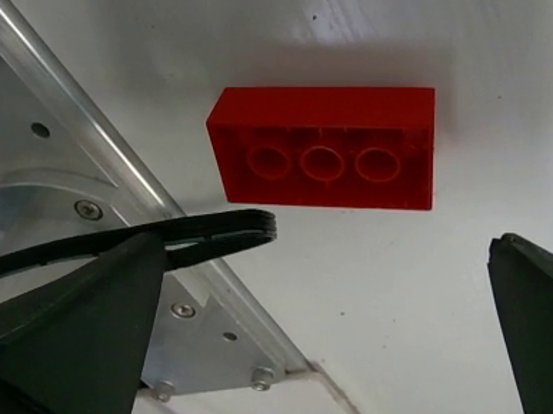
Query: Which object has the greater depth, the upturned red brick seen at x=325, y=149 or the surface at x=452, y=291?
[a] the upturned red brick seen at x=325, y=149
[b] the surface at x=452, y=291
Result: b
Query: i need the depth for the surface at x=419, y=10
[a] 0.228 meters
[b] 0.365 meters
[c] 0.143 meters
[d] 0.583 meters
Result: c
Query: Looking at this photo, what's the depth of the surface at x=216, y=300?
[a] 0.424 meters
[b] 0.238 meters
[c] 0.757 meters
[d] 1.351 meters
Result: b
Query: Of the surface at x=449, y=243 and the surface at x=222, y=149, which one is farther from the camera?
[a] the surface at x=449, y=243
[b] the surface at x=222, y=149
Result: a
